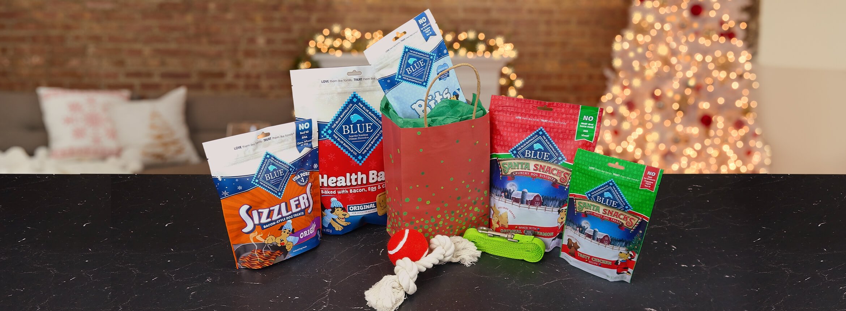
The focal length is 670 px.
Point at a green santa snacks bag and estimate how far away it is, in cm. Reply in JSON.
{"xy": [608, 214], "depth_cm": 101.7}
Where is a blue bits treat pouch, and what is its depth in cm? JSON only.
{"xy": [414, 66], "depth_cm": 110.6}
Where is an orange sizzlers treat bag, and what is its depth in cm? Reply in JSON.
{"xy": [269, 192], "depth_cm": 105.7}
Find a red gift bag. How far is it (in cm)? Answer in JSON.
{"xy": [438, 173], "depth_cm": 108.5}
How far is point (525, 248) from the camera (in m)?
1.10
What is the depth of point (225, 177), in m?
1.01
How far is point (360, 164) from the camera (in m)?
1.16
